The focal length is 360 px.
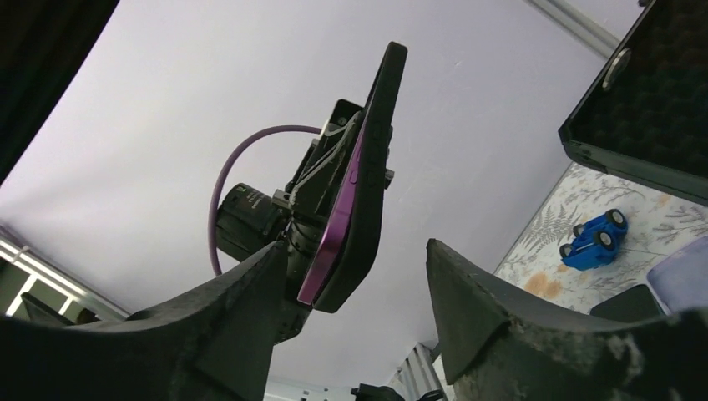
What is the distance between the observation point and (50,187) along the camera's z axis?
748 millimetres

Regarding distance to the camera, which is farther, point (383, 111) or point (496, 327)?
point (383, 111)

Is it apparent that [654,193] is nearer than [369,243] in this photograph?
No

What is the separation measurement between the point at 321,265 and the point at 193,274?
72.4 cm

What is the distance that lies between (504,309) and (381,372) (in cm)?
79.8

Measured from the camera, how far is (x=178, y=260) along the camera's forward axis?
2.517ft

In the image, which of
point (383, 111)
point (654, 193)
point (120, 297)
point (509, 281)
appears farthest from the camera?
point (120, 297)

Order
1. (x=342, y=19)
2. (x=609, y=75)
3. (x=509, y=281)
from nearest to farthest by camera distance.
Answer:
(x=609, y=75), (x=509, y=281), (x=342, y=19)

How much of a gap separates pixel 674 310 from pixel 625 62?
0.237 m

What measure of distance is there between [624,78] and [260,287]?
388 millimetres

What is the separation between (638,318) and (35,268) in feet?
3.333

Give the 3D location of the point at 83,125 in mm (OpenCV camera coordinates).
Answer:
(-565, -163, 737)

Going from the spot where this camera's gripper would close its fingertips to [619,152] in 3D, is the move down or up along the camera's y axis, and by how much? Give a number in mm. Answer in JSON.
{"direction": "up", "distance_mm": 65}

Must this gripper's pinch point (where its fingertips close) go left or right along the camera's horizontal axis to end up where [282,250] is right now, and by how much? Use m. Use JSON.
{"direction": "left", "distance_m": 0.029}

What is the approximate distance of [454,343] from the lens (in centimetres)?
10.8

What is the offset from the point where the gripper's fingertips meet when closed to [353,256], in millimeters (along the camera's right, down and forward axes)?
(-1, 0, -19)

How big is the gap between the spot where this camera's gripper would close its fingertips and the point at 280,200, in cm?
12.9

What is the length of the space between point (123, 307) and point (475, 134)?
0.840 m

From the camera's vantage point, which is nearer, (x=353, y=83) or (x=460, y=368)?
(x=460, y=368)

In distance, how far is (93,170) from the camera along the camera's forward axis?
0.746m

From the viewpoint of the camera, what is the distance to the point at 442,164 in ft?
2.481

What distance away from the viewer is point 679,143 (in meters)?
0.294

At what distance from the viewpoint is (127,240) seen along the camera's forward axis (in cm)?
76.1

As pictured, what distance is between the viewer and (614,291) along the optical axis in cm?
41.2

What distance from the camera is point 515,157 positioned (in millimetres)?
758

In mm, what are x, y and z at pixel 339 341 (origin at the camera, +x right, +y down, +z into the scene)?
(-39, 298, 788)

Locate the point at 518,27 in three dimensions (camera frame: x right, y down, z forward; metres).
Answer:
(0.329, -0.363, 0.733)
